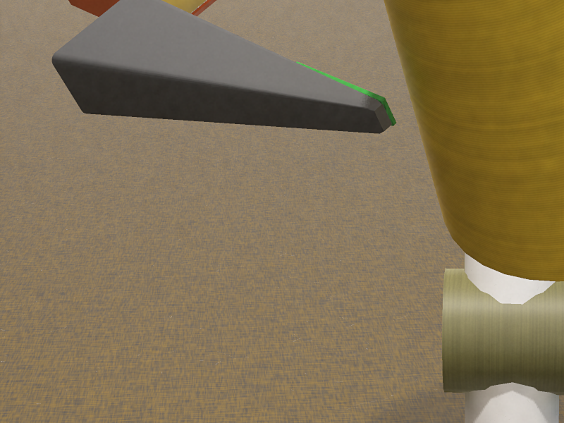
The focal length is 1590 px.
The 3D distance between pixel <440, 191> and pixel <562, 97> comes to 52 millimeters.
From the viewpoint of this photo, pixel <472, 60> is 330 millimeters away.
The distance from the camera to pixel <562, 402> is 1161 millimeters.
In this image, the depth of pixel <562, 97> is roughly 330 millimeters.
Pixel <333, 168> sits 2062 millimeters from the camera.
